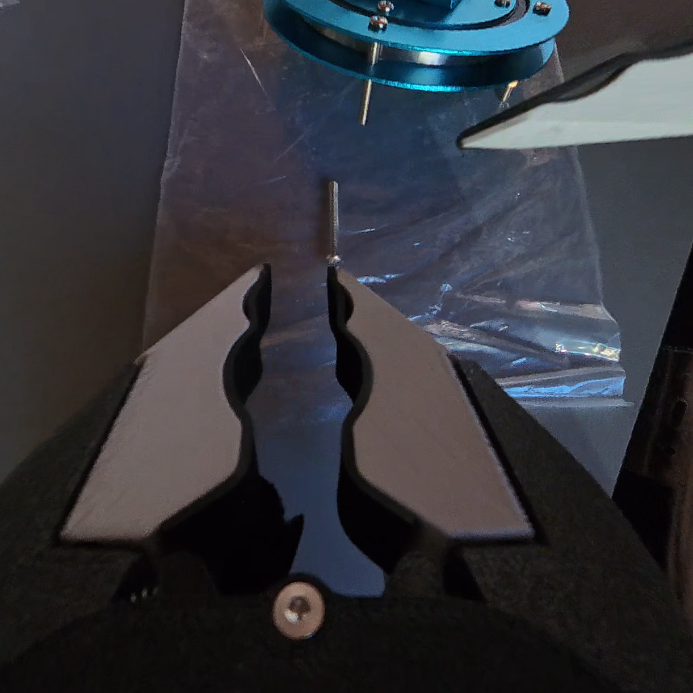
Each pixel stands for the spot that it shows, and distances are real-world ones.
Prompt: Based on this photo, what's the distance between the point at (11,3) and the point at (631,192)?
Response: 31 cm

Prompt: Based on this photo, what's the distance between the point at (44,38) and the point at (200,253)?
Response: 15 cm

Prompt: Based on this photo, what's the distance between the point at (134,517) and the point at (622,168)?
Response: 22 cm

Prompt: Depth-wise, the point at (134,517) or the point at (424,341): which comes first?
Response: The point at (134,517)

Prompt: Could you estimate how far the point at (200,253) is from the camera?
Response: 18 cm

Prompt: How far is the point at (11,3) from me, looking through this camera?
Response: 21 cm

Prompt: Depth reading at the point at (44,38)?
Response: 20 cm

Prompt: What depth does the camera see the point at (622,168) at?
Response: 20 cm

